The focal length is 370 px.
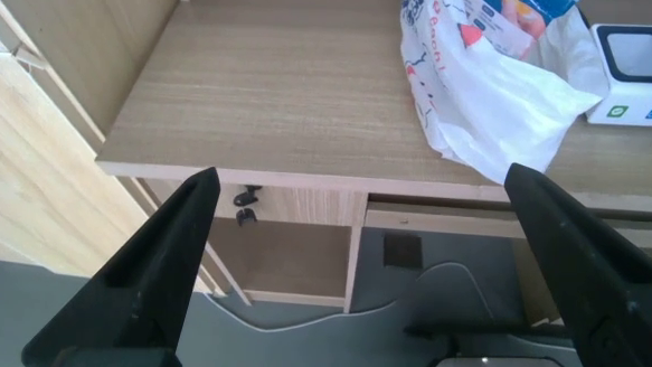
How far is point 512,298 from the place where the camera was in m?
1.02

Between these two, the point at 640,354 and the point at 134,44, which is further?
the point at 134,44

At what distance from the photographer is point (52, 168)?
517mm

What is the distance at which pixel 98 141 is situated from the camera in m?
0.48

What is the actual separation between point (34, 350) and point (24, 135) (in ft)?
1.72

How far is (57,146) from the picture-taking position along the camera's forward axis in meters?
0.47

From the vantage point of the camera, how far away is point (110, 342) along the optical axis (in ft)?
0.22

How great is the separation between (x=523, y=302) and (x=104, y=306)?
3.751 feet

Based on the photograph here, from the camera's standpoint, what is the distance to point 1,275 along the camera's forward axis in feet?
3.61

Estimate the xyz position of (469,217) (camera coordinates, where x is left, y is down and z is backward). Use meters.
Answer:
(-0.193, 0.046, -0.491)

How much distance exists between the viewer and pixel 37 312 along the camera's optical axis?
1.04 meters

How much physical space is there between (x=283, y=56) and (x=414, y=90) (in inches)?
7.63

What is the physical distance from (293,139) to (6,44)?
0.952ft

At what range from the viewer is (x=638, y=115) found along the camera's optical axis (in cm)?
43.0

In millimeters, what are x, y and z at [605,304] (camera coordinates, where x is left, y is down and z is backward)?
(-62, 27, -80)

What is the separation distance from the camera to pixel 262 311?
100.8 cm

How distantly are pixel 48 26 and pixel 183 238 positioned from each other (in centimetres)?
41.5

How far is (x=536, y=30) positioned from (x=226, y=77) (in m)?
0.37

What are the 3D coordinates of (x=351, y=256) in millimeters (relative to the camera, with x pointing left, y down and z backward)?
(-48, 135, -671)

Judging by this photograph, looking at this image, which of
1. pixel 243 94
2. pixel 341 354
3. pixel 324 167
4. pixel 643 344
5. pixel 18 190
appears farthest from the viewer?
pixel 341 354

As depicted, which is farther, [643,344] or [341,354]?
[341,354]

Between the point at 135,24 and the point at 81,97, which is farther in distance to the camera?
the point at 135,24

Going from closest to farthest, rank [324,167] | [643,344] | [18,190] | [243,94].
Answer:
[643,344]
[324,167]
[243,94]
[18,190]
